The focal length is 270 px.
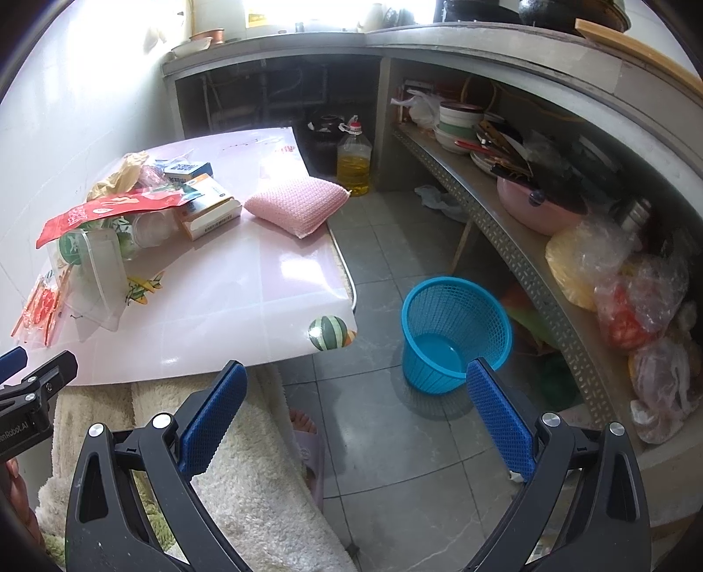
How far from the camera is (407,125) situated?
962mm

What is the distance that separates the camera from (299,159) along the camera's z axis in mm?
427

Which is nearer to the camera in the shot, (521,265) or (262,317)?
(262,317)

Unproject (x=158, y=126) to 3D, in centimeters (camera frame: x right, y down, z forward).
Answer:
(-89.6, -72.5, 79.2)

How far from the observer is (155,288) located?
0.229 meters

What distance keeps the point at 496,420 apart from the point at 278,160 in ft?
1.574

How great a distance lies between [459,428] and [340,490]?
334mm

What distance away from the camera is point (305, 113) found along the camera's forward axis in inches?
51.48

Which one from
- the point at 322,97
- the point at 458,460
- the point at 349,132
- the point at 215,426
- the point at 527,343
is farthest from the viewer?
the point at 322,97

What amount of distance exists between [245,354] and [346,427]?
0.499 meters

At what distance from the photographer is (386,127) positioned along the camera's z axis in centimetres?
100.7

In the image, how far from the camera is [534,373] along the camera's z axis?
0.664 meters

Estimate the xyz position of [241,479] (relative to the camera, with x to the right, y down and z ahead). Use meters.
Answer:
(-0.092, 0.148, 0.159)

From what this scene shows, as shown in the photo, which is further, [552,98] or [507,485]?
[507,485]

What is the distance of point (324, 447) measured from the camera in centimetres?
55.9

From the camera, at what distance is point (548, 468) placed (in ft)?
0.145

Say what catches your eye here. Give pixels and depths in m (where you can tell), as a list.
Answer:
- blue mesh basket (455, 332)
- oil bottle (354, 161): 1.129 m

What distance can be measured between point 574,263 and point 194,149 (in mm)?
846
